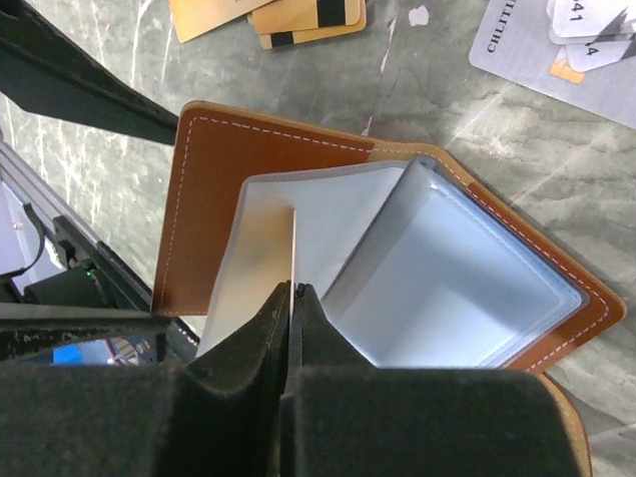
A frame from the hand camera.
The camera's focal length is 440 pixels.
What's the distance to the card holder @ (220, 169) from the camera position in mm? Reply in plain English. The scene depth at the card holder @ (220, 169) is 132 millimetres.
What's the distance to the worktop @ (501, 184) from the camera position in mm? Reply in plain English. The scene depth at the worktop @ (501, 184) is 140 millimetres.
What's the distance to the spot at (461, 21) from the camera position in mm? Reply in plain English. The scene depth at the spot at (461, 21) is 130 millimetres.
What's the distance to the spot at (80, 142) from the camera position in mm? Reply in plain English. The scene depth at the spot at (80, 142) is 364 millimetres.
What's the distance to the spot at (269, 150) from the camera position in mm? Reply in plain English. The scene depth at the spot at (269, 150) is 131 millimetres.
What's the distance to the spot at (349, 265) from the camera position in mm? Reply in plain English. The scene depth at the spot at (349, 265) is 173 millimetres.
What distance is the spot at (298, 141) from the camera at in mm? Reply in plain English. The depth of the spot at (298, 141) is 131 millimetres.
